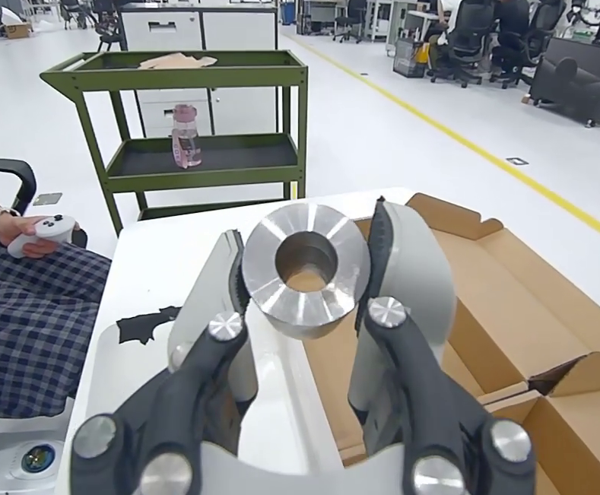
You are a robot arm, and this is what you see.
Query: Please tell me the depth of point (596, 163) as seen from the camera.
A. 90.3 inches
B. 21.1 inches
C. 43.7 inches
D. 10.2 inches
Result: A
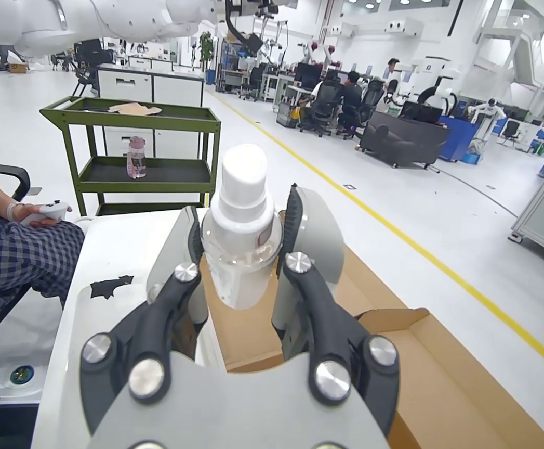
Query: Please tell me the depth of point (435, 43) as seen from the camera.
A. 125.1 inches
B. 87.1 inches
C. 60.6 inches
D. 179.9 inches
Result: D
